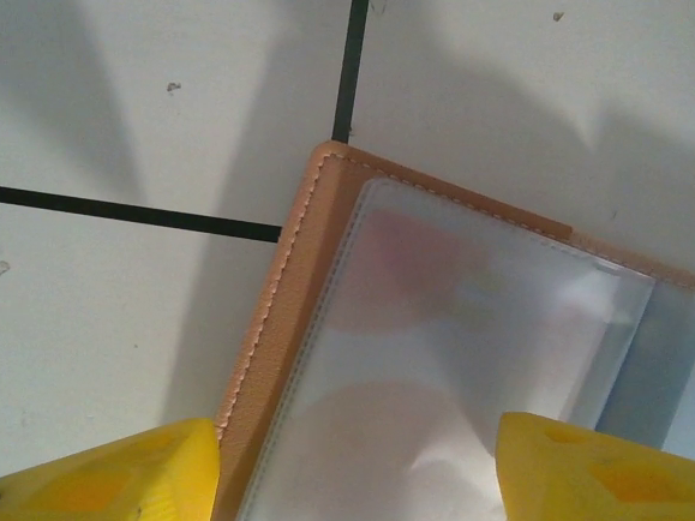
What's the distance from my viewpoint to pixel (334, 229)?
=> 0.106 m
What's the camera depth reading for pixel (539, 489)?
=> 0.074 m
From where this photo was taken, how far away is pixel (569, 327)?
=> 0.099 m
